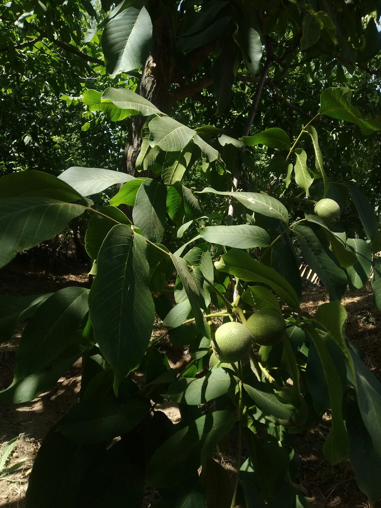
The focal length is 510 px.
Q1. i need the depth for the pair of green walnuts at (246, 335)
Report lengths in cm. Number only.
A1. 55.0

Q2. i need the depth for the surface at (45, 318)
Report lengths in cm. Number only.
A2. 54.6

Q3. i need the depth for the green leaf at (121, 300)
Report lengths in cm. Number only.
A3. 45.9

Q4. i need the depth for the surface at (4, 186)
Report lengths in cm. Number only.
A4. 48.9

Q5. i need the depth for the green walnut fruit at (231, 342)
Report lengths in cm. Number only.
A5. 54.4

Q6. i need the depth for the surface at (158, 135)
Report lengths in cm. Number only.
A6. 59.8

